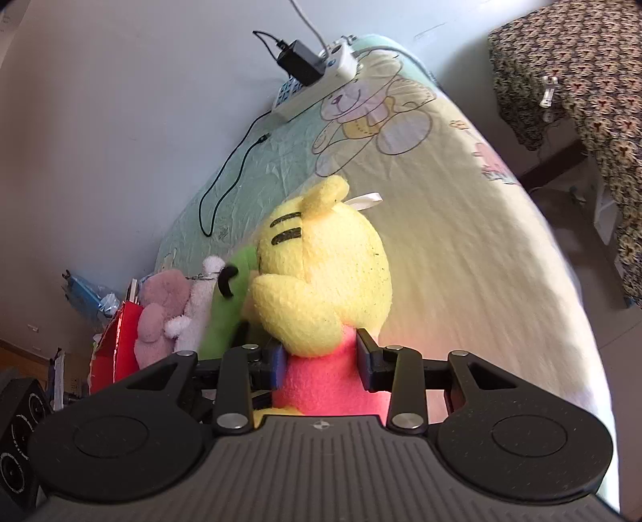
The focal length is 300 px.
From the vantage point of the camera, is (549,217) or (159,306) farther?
(549,217)

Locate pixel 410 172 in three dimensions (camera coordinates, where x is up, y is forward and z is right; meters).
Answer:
(0.080, 0.254, 0.078)

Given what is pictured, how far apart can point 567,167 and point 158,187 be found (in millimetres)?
1257

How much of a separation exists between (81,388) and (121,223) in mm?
990

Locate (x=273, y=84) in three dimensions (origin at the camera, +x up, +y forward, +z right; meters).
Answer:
(0.351, 0.517, -0.099)

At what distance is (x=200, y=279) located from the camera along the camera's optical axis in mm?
325

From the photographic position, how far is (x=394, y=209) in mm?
252

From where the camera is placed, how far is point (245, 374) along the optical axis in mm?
76

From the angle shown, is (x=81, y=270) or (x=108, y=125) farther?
(x=81, y=270)

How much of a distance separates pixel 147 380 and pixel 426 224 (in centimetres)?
21.2

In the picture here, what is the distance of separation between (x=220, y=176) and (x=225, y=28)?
1.061 feet

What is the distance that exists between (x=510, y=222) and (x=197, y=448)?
8.28 inches

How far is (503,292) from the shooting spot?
16.5cm

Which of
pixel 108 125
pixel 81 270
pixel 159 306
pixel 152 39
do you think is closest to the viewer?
pixel 159 306

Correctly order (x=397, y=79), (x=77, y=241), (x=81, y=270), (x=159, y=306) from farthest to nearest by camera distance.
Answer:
1. (x=81, y=270)
2. (x=77, y=241)
3. (x=397, y=79)
4. (x=159, y=306)

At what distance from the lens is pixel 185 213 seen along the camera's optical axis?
704mm

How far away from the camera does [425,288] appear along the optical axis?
20.6cm

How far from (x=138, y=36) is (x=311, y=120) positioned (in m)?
0.396

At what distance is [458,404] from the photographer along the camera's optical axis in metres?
0.067

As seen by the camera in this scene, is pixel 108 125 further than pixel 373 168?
Yes

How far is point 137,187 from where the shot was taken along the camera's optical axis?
0.647 metres

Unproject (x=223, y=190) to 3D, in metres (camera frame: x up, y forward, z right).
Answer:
(0.140, 0.561, -0.198)

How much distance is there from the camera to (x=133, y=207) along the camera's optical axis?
69.7cm
